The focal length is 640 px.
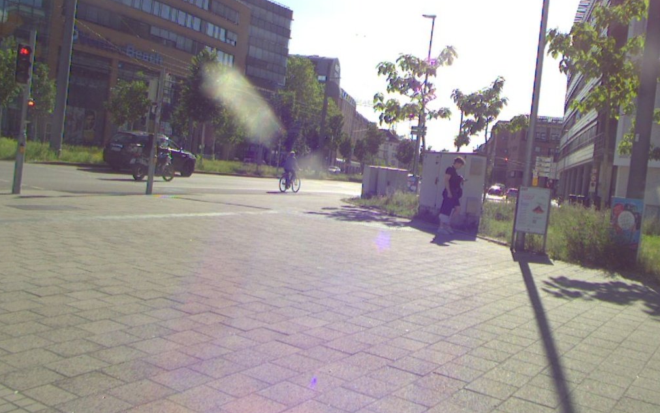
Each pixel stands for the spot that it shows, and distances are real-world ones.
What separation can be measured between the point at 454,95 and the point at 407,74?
31.3ft

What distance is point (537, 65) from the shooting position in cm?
1245

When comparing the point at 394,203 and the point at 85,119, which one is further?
the point at 85,119

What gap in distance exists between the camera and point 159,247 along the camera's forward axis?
8937 mm

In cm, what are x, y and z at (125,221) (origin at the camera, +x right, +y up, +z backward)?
(-351, -24, -1151)

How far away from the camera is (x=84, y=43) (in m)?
74.8

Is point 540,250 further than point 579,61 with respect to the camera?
No

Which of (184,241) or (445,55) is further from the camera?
(445,55)

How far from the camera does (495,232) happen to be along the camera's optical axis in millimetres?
15432

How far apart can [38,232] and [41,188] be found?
30.2 feet

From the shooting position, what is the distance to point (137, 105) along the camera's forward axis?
53652 millimetres

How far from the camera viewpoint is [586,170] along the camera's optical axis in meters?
60.2

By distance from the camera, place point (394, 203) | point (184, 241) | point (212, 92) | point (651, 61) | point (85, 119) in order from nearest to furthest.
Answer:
point (184, 241) → point (651, 61) → point (394, 203) → point (212, 92) → point (85, 119)

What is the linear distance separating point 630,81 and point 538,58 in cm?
370

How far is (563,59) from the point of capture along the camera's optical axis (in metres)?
14.9

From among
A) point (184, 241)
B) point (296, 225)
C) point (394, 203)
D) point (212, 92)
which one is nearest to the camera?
point (184, 241)

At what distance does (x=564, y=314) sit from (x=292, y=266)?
335 cm

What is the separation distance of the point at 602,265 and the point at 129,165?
1799 centimetres

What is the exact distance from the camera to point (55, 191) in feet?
56.7

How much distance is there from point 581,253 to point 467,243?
2417 millimetres

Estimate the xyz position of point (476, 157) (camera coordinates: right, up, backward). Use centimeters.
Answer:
(377, 121, -1618)

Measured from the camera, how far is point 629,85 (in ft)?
45.9

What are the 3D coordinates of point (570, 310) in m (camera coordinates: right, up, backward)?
(2.69, -1.12, -7.02)
